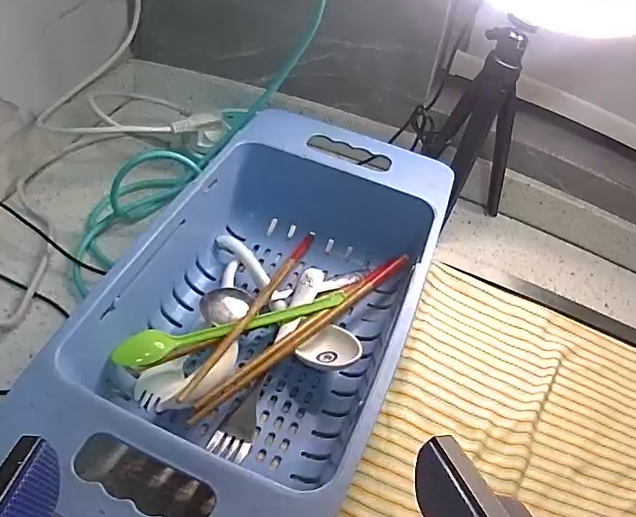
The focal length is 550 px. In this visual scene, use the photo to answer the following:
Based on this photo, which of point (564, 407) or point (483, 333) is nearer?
point (564, 407)

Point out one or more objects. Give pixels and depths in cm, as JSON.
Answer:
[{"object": "striped cloth", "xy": [558, 504], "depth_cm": 30.4}, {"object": "glossy green plastic spoon", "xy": [158, 345], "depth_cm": 33.8}, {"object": "shiny metal spoon", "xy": [225, 309], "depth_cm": 36.5}]

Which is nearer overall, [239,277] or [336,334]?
[336,334]

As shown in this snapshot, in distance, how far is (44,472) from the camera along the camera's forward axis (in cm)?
9.4

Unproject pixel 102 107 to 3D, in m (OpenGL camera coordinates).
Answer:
(-0.243, 0.179, -0.581)

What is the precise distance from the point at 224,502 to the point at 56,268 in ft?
0.908

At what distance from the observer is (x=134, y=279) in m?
0.335

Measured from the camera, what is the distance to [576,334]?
0.411m

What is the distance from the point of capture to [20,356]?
13.94 inches

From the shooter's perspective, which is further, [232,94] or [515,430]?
[232,94]

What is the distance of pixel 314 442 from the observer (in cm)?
34.0

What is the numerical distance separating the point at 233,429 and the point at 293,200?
0.677 feet

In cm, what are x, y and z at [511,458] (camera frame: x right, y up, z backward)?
(12.9, -12.6, -32.3)

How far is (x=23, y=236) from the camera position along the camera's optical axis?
0.439 metres

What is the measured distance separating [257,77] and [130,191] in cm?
20.0

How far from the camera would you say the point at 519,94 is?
21.75 inches

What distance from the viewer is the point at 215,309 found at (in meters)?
0.362

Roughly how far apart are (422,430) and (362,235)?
0.184 meters
